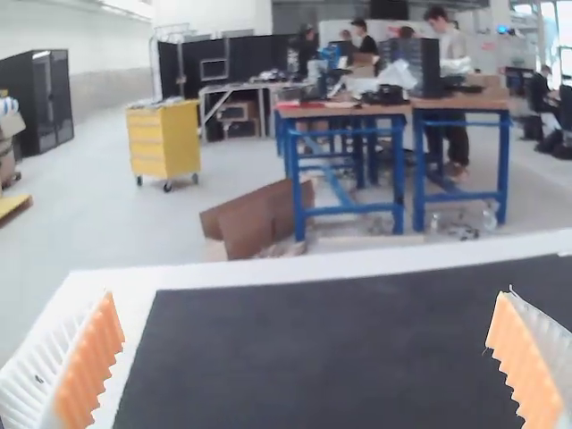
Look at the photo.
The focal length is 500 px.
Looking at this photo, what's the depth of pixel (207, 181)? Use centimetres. 488.8
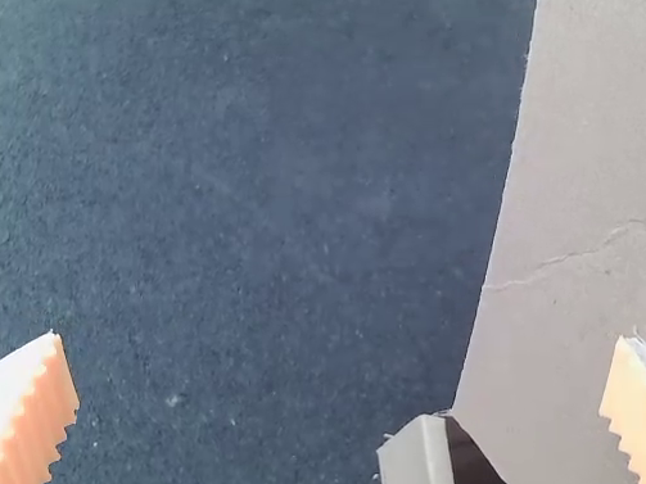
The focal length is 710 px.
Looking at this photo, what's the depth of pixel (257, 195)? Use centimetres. 29.0
